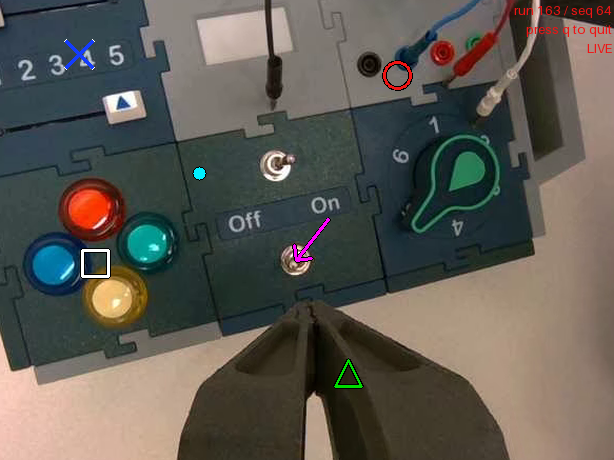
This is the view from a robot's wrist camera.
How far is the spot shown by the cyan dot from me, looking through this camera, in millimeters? 246 millimeters
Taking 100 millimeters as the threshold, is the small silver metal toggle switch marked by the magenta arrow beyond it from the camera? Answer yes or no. yes
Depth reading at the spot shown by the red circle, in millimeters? 271 millimeters
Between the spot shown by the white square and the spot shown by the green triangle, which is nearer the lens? the spot shown by the green triangle
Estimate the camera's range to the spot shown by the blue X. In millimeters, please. 230 millimeters
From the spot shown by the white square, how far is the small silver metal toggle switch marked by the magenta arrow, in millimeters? 108 millimeters
